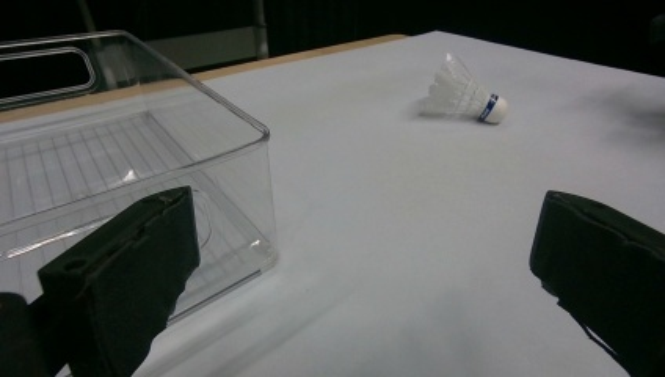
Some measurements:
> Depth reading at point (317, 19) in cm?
roughly 166.0 centimetres
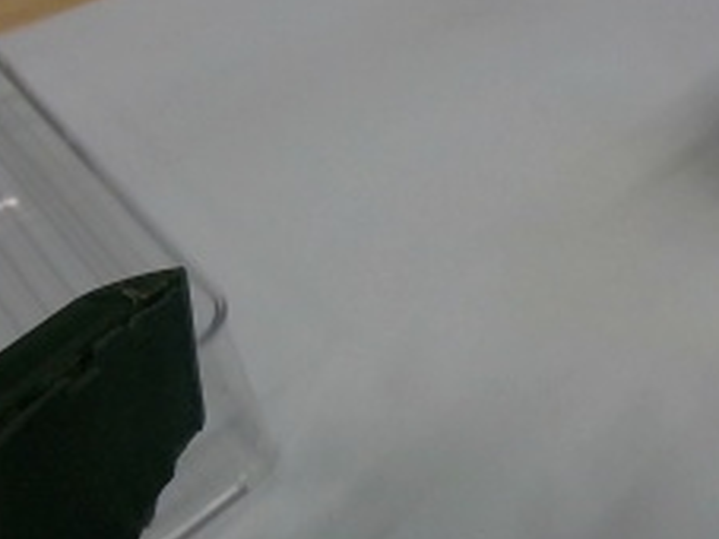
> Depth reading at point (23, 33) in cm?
roughly 40.6 centimetres
